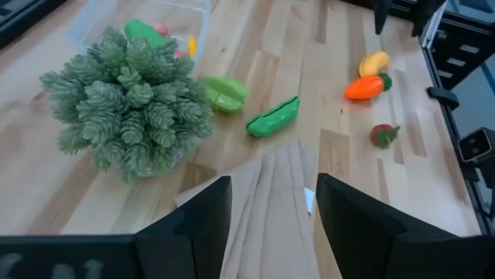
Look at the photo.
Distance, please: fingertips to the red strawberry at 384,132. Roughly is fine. approximately 0.32 metres
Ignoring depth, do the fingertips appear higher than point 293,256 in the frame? yes
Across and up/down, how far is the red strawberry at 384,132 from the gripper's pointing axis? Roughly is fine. 0.19 metres to the right; 0.06 metres down
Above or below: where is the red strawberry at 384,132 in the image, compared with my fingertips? above
